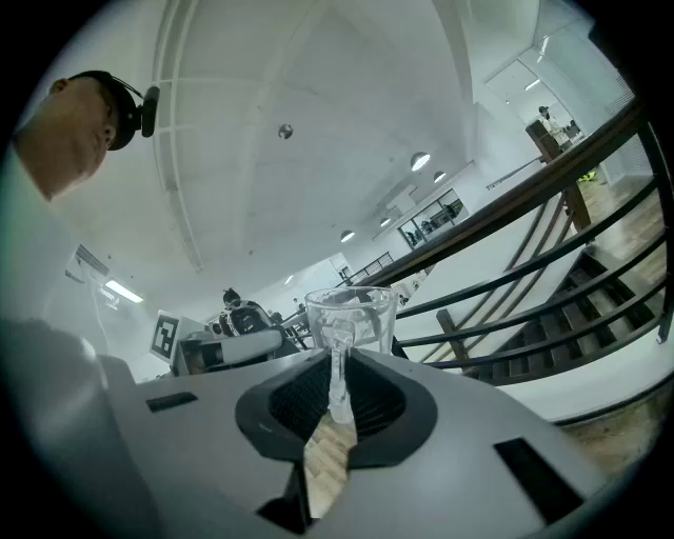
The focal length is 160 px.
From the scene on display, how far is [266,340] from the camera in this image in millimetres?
190

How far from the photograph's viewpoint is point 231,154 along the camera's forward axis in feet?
5.905

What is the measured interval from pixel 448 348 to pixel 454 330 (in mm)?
443

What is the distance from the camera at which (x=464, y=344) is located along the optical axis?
1.908m

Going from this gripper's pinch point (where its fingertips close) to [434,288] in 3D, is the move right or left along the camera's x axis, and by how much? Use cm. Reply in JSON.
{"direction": "right", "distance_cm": 128.3}

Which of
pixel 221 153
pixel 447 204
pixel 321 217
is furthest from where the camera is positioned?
pixel 447 204

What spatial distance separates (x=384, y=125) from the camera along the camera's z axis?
262.3 centimetres

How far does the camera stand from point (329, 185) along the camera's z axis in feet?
11.744

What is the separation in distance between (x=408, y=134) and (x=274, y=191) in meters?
3.439

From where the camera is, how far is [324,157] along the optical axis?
2812mm

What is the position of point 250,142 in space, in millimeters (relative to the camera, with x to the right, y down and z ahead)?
(-1368, -1940, 1821)

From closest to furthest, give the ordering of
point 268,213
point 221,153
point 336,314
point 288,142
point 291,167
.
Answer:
point 336,314, point 221,153, point 288,142, point 291,167, point 268,213

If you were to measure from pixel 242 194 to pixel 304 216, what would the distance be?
1773 mm

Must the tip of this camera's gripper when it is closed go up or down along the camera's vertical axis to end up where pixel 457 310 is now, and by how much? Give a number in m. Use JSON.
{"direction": "down", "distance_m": 0.460}

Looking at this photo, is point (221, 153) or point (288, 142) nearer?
point (221, 153)

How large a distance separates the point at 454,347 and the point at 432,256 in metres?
2.281

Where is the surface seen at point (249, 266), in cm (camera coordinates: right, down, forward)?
(-253.3, -14.0, 403.4)

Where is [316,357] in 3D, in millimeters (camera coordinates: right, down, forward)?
(-16, 54, 94)

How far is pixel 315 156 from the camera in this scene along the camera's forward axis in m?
2.683

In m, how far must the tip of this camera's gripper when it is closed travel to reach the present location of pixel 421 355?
3.102

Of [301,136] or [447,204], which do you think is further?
[447,204]

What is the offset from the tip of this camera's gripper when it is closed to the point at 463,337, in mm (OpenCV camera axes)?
(475, 198, 395)

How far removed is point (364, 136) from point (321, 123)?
1.047m

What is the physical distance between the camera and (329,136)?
2.418 metres

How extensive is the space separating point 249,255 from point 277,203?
5.573ft

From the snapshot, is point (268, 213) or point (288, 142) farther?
point (268, 213)

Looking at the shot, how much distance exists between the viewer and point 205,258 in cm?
312.4
